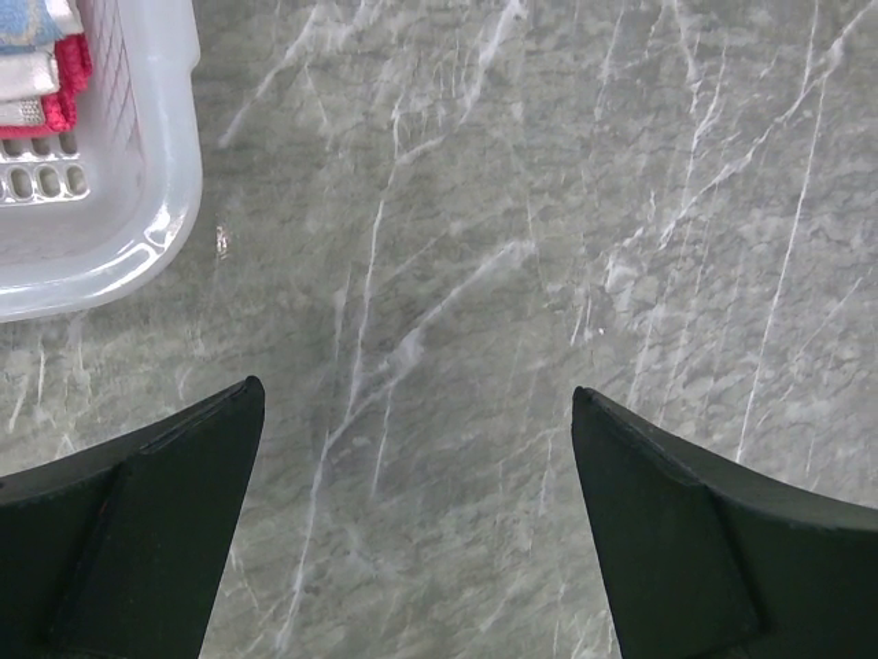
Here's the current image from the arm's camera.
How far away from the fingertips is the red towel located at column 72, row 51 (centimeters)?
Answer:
Around 18.7 cm.
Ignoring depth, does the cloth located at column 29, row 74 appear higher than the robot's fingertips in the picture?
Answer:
Yes.
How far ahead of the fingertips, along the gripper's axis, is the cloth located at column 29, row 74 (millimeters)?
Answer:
Around 101 mm.
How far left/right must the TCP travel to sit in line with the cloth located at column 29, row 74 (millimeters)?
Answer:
Left by 135 mm.
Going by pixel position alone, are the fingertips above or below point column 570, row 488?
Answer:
Above.
